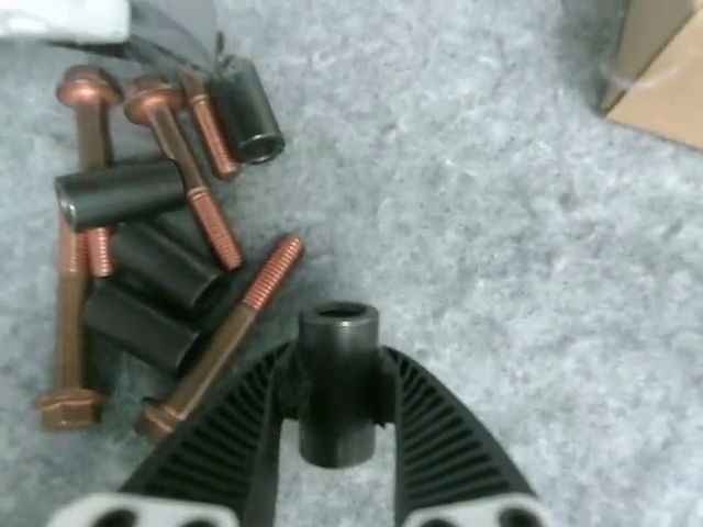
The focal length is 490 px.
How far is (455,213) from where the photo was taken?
0.556 feet

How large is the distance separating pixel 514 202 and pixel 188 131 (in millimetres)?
118

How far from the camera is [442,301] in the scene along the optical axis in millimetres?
161

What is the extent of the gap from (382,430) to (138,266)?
0.09 metres

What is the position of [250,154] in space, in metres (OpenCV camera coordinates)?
(-0.039, -0.037, 0.169)

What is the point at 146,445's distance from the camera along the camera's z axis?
0.486 ft

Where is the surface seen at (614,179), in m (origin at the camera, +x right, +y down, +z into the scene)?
(0.088, -0.030, 0.175)

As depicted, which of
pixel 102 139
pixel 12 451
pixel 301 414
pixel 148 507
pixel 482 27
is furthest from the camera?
pixel 482 27

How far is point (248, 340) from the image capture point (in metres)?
0.16

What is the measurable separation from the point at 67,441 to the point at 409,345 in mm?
106

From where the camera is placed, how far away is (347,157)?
0.17m

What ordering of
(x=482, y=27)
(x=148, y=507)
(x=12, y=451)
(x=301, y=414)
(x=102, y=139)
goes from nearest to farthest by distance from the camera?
(x=148, y=507) < (x=301, y=414) < (x=12, y=451) < (x=102, y=139) < (x=482, y=27)

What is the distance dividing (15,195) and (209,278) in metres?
0.08

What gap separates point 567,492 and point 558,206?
91 millimetres

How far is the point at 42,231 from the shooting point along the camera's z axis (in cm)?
16.6

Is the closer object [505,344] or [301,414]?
[301,414]

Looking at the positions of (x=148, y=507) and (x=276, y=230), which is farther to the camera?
(x=276, y=230)

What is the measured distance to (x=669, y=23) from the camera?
0.485 feet

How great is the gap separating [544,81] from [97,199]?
160 mm

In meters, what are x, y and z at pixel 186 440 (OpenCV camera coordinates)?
(-0.032, 0.031, 0.088)

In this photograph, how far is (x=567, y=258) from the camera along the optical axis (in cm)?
16.6

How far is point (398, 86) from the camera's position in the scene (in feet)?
0.60

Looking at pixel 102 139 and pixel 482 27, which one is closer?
pixel 102 139
